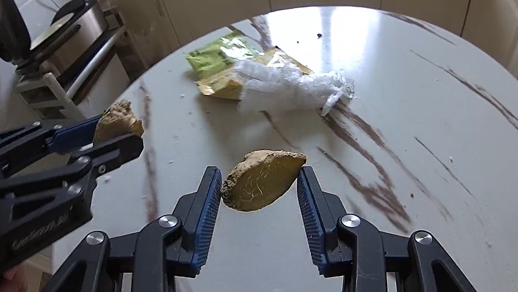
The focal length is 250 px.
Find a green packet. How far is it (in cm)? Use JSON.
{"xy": [215, 56], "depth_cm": 27.8}
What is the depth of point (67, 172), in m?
0.103
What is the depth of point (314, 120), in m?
0.207
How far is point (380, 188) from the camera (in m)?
0.155
